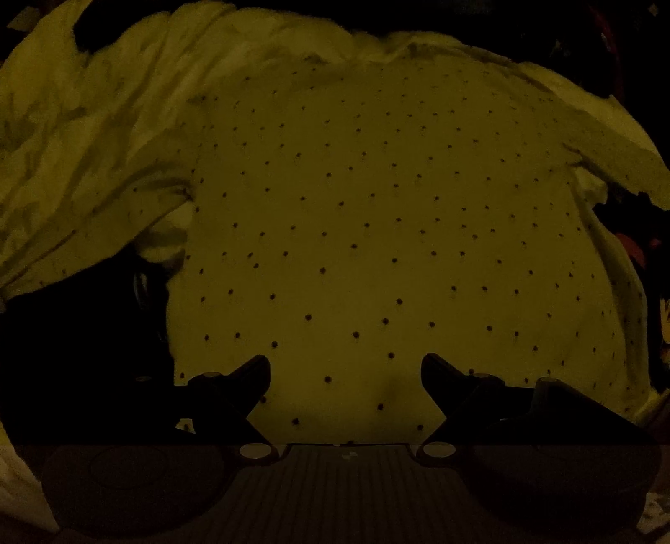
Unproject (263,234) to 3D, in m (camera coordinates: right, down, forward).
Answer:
(-0.065, -0.039, 0.244)

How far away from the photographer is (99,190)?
0.883ft

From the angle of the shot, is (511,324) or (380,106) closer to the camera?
(511,324)

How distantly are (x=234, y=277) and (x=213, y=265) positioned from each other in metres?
0.024

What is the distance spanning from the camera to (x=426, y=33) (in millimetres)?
348

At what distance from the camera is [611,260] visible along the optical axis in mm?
250

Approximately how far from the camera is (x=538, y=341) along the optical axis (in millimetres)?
210

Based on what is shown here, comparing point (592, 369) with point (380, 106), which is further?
point (380, 106)

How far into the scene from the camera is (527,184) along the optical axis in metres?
0.266

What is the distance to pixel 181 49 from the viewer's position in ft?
0.960

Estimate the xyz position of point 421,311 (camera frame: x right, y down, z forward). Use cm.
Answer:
(5.4, 2.0, 21.2)

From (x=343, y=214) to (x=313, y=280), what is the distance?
6.5 centimetres

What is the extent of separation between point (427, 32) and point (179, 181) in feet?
1.355

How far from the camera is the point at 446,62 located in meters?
0.330

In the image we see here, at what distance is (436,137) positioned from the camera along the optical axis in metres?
0.282

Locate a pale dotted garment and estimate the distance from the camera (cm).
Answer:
(377, 218), 24.4 cm

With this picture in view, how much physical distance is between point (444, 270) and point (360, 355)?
91mm
